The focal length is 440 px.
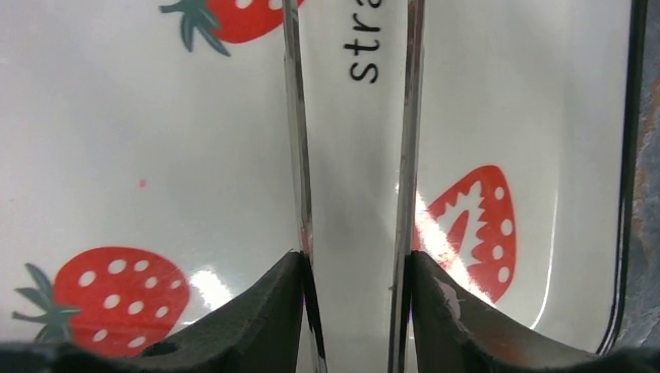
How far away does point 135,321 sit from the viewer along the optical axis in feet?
0.562

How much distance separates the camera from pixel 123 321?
0.561 ft

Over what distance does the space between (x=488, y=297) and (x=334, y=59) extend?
11.2cm

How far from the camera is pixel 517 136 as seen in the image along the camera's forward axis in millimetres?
171

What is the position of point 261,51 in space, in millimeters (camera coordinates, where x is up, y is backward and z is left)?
(52, -174, 26)

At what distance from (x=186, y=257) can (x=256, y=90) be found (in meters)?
0.070

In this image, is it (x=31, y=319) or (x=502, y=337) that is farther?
(x=31, y=319)

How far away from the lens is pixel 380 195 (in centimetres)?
17.1

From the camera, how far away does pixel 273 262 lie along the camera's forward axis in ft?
0.565

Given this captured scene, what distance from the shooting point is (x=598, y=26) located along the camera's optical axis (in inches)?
6.65

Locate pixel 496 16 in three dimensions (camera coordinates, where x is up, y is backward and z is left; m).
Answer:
(0.067, -0.173, -0.066)

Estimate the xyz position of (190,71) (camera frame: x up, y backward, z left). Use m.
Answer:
(0.044, -0.174, 0.053)

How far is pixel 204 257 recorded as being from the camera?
0.172 meters

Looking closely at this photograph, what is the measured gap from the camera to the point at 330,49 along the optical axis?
0.570 feet

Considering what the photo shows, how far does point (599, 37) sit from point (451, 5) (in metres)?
0.060

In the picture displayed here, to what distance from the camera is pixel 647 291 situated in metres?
0.172

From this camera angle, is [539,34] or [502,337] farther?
[539,34]

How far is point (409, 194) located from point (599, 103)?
84mm

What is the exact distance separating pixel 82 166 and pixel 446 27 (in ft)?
0.492

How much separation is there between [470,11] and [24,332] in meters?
0.210

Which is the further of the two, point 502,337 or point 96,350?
point 96,350
